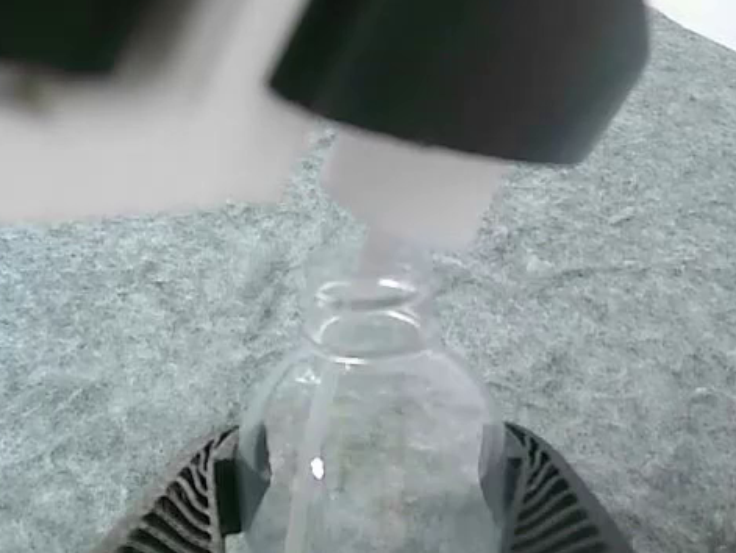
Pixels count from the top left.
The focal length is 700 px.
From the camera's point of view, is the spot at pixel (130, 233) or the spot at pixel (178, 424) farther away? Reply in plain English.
Between the spot at pixel (178, 424) and the spot at pixel (130, 233), the greater distance from the camera belongs to the spot at pixel (130, 233).
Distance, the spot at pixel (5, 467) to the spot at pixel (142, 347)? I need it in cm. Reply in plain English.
The distance separating the spot at pixel (5, 467) and the spot at pixel (142, 347) is roughly 5.3 cm.
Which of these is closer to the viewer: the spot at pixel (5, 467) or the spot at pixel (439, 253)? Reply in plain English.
Of the spot at pixel (5, 467) and the spot at pixel (439, 253), the lower depth value goes to the spot at pixel (5, 467).
